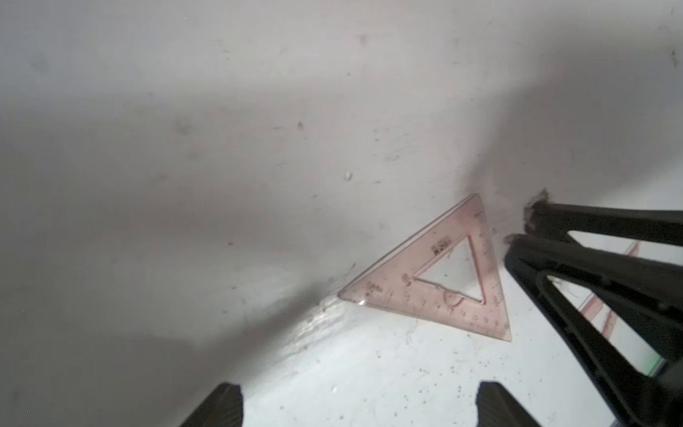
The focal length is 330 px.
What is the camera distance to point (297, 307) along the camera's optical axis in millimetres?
119

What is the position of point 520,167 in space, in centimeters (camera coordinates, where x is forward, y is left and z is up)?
(17.7, -9.9, 2.4)

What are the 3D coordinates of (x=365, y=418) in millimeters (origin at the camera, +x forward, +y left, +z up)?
(138, -10, -80)

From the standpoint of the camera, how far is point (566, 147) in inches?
7.87

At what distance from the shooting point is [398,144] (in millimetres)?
133

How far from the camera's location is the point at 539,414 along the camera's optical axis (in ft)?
0.69

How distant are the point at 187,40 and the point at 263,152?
3.5 cm

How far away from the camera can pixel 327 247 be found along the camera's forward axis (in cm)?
12.3

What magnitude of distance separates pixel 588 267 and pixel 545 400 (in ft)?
0.45

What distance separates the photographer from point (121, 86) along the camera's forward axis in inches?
3.48

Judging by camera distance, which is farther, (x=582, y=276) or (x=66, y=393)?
(x=582, y=276)

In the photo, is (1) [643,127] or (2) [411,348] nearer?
(2) [411,348]

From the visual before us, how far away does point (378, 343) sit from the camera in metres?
0.14

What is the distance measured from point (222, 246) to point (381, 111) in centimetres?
7.3

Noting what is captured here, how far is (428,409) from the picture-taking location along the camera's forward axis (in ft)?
0.51

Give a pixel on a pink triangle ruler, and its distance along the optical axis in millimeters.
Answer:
[430,306], 152 millimeters

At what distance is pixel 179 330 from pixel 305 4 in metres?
0.10

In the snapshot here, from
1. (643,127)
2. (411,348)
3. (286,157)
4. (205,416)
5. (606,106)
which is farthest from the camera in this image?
(643,127)
